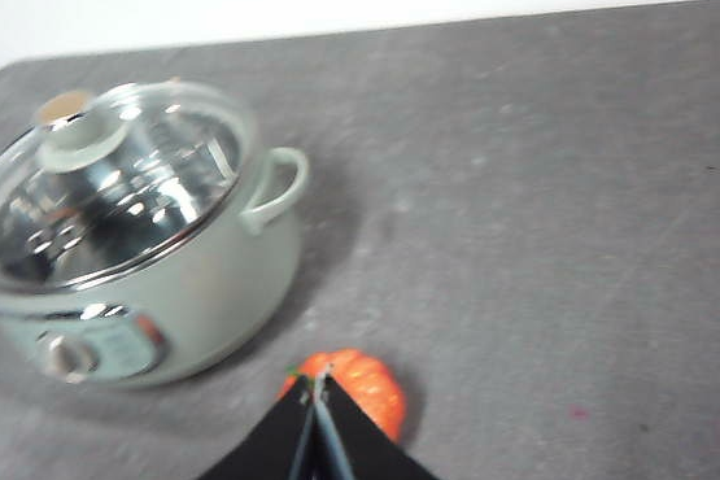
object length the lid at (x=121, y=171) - 216mm
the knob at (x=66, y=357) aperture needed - 39mm
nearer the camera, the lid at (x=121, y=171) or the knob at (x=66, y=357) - The knob
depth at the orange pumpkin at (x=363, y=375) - 369mm
